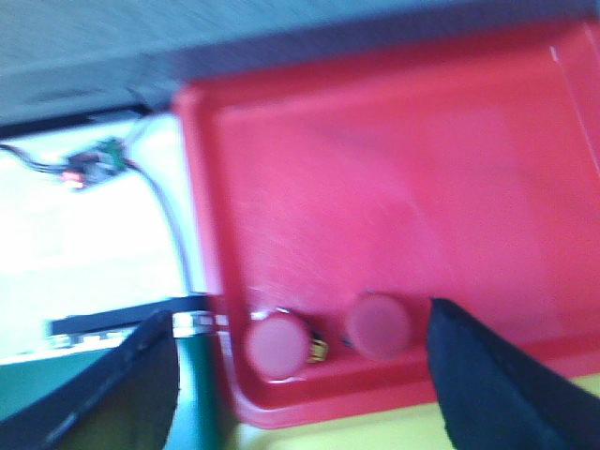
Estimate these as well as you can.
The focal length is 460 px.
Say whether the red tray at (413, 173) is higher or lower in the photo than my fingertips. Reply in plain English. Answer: In the photo, the red tray at (413, 173) appears higher than the fingertips.
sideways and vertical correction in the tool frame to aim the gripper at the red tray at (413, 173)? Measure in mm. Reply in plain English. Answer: The in-plane displacement from the gripper axis to the red tray at (413, 173) amounts to 86 millimeters to the right and 26 millimeters down.
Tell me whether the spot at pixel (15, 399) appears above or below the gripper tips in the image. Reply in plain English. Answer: In the image, the spot at pixel (15, 399) is below the gripper tips.
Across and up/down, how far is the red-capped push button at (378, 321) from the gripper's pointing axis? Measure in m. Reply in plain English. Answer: To center the red-capped push button at (378, 321) on the tool axis, the gripper moves 0.04 meters to the right and 0.08 meters down.
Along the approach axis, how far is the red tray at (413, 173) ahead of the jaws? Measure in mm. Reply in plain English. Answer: The axial distance from the jaws to the red tray at (413, 173) is 249 millimeters.
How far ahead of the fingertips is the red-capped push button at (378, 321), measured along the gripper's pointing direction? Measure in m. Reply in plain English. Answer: The forward offset of the red-capped push button at (378, 321) from the gripper's fingertips along the tool axis is 0.13 meters.
